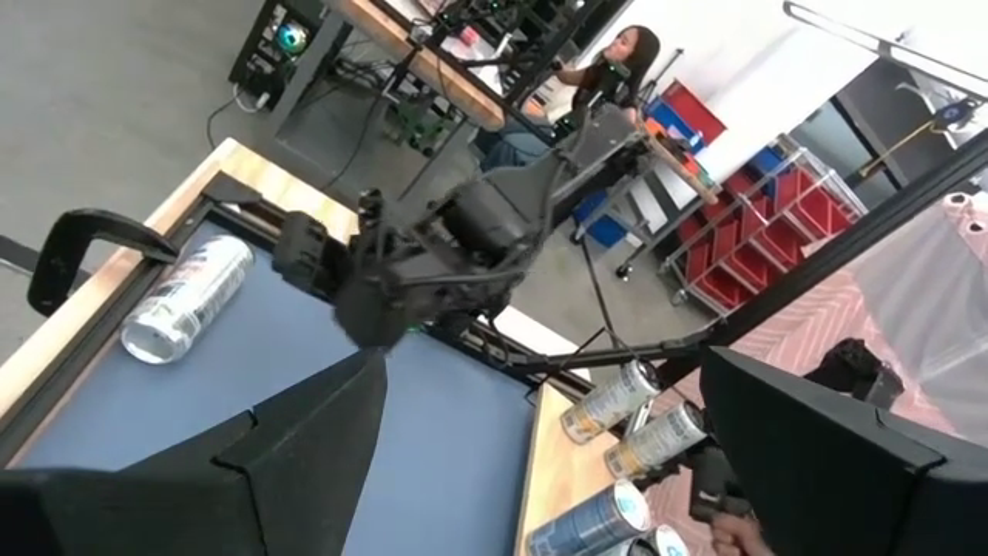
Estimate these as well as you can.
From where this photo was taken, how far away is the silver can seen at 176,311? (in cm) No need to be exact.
46 cm

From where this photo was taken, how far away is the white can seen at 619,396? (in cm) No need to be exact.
67 cm

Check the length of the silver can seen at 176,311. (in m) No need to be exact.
0.16 m

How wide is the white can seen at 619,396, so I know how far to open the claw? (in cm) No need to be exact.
5 cm

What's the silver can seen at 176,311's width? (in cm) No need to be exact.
6 cm

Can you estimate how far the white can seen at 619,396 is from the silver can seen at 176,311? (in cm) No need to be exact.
52 cm

